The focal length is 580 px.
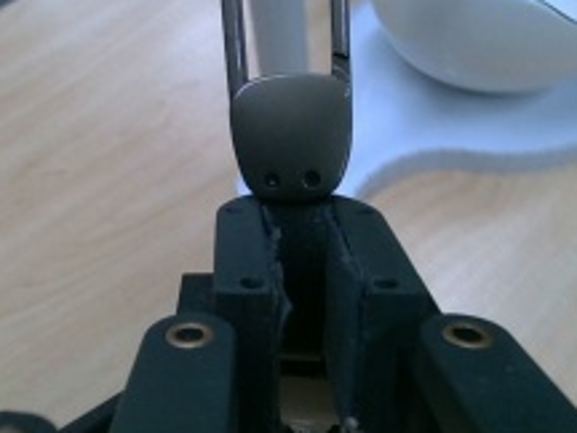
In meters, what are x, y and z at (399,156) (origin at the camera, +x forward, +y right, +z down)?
(0.295, 0.054, -0.030)

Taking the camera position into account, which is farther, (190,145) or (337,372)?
(190,145)

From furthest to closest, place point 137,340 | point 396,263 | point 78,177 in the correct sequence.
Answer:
point 78,177 → point 137,340 → point 396,263

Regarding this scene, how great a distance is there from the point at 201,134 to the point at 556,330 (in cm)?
20.2

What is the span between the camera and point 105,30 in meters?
0.397

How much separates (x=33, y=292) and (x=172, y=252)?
0.231 feet

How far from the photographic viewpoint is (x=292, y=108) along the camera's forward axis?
108 mm

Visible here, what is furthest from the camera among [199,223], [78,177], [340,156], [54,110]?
[54,110]

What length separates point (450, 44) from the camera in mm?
270

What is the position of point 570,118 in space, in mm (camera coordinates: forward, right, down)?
(304, 141, -49)

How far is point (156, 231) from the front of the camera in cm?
29.0

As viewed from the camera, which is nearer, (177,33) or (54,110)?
(54,110)

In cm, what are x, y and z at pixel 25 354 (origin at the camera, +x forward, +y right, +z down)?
(25.3, -12.0, 6.2)

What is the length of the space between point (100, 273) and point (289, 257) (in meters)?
0.192

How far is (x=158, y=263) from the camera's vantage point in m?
0.279

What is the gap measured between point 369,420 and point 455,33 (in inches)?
8.62

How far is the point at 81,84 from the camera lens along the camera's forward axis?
1.192 ft

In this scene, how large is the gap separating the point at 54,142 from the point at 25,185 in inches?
1.33

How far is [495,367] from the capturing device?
68 millimetres

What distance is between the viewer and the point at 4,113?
0.352 m

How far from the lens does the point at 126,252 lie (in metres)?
0.283

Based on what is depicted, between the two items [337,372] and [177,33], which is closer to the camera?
[337,372]
